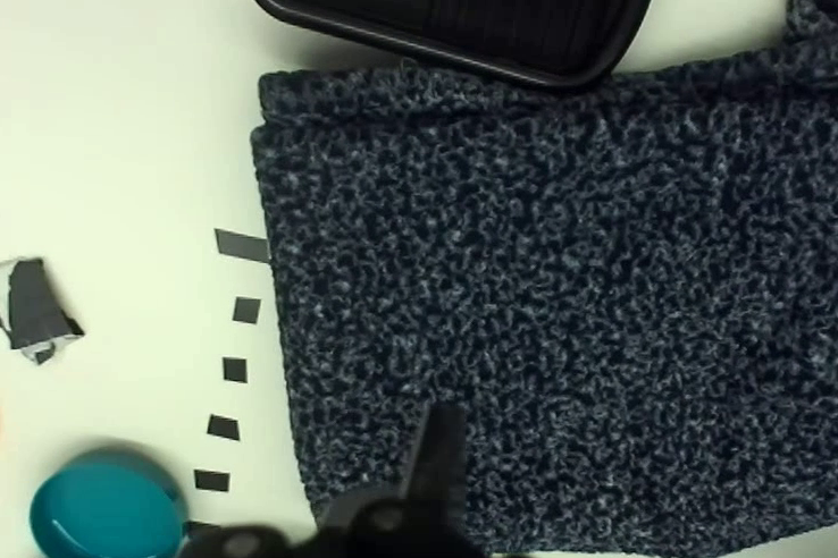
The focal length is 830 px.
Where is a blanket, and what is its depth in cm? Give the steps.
Location: (622, 293)
Opposite edges: (681, 65), (780, 539)
Apparent span = √((780 − 681)² + (539 − 65)²) = 484 px
Physical span ≈ 35.2 cm
Distance from the camera = focal length × physical span / apparent span = 830 × 35.2 / 484 = 60.4 cm
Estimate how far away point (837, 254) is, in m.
0.533
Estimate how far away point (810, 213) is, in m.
0.533
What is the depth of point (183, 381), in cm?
64.6
